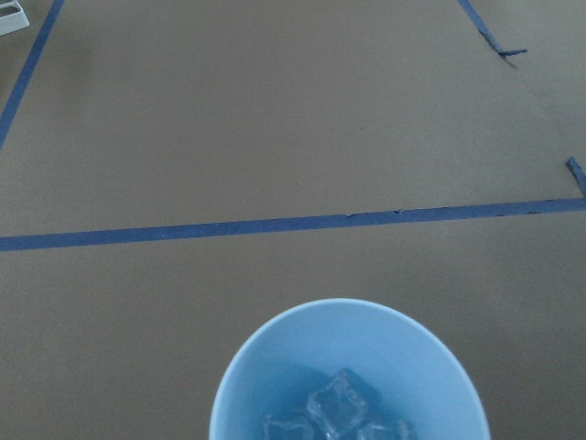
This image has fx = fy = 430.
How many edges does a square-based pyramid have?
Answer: A square-based pyramid has eight edges.
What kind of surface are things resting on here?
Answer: A plain, flat brownish-grey surface marked with tape.
the cup at [348, 367] vs the surface at [512, 346], which is further away
Answer: The surface at [512, 346].
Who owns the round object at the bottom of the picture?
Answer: I can't tell who owns it from the photo.
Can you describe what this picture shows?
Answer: A light blue cup-like container with clear, ice-like cubes inside is seen from above, near strips of blue tape on a brownish-grey surface, with part of a white object in the top left corner.
